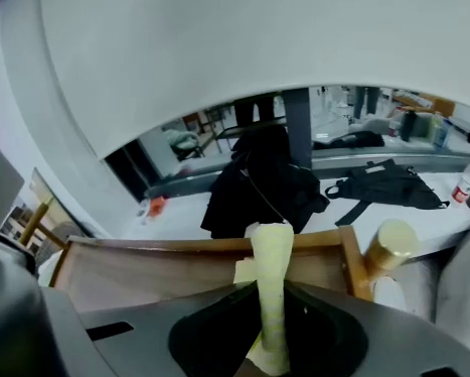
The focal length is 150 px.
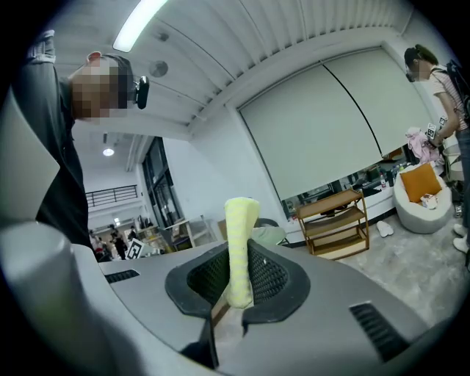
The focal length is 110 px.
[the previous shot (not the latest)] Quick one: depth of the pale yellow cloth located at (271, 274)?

84mm

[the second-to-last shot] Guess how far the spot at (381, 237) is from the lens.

54mm

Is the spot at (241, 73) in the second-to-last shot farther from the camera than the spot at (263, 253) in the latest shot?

yes

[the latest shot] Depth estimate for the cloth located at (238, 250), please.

89mm

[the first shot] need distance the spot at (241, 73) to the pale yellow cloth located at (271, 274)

430mm

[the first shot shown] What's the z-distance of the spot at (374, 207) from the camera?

378mm

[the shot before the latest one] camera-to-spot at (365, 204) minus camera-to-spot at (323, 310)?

355mm

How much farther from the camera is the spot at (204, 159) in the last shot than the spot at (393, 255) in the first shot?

2023mm

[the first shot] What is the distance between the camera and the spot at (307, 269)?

97mm

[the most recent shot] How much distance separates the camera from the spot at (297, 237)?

1372mm

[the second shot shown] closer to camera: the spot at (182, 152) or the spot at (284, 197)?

the spot at (284, 197)

